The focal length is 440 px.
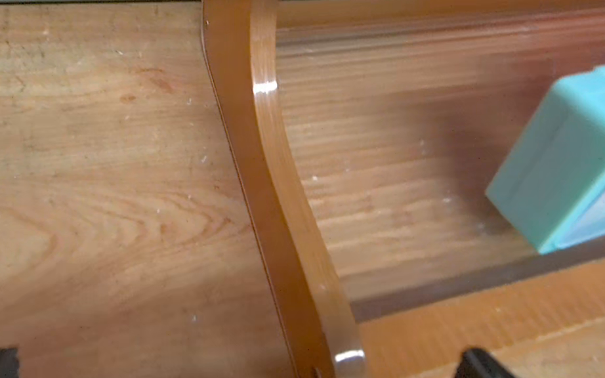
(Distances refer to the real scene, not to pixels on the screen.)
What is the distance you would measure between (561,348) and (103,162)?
0.659ft

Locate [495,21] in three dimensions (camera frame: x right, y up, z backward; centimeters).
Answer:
(13.1, 11.0, -32.0)

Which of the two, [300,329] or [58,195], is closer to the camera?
[300,329]

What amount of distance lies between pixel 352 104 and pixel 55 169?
154 millimetres

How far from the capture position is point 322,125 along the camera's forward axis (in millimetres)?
231

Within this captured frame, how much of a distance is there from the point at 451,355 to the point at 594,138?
0.081 meters

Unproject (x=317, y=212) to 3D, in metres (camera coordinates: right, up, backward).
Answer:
(0.005, -0.009, -0.203)

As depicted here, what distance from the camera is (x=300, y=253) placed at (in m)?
0.147

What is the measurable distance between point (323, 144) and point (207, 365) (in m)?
0.110

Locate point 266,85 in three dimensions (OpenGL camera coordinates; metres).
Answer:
(-0.014, 0.037, -0.164)

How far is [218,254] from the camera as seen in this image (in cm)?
18.3

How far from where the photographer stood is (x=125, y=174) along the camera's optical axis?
19.1cm

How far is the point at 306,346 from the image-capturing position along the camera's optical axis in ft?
0.502

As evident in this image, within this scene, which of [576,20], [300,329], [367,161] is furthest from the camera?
[576,20]

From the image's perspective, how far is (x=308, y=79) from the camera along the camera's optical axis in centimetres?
24.7

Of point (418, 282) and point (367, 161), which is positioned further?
point (367, 161)

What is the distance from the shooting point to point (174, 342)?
162 mm

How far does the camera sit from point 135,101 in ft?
0.699

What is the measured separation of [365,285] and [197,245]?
0.226ft

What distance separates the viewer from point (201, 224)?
188mm

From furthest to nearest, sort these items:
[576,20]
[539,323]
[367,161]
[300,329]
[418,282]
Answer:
1. [576,20]
2. [367,161]
3. [418,282]
4. [539,323]
5. [300,329]

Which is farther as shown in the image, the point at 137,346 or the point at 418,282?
the point at 418,282

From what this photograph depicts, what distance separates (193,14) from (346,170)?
0.430 ft
